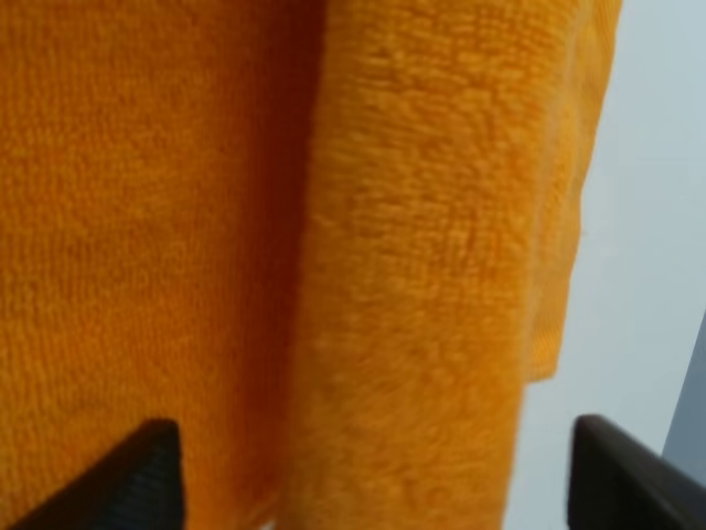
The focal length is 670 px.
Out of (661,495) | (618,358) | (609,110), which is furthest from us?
(618,358)

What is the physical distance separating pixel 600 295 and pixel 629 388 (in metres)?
0.06

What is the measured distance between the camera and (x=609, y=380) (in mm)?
281

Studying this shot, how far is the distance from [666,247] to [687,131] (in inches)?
1.83

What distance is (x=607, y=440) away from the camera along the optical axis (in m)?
0.10

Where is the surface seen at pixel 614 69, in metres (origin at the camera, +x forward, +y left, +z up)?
(0.210, -0.080, 0.061)

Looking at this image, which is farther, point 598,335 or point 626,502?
point 598,335

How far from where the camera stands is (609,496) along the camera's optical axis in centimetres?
9.9

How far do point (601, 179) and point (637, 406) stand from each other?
0.13 meters

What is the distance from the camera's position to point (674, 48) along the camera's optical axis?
227 mm

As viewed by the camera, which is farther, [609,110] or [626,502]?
[609,110]

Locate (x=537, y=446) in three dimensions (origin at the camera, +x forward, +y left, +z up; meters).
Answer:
(0.268, -0.072, -0.071)

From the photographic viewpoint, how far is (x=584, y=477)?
10.9 cm

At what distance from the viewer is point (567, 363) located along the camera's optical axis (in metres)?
0.26

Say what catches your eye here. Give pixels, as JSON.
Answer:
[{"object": "towel", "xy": [429, 276]}]

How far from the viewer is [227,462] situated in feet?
0.44

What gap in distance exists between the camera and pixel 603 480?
0.330 ft

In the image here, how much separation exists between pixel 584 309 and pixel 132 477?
19.3 cm
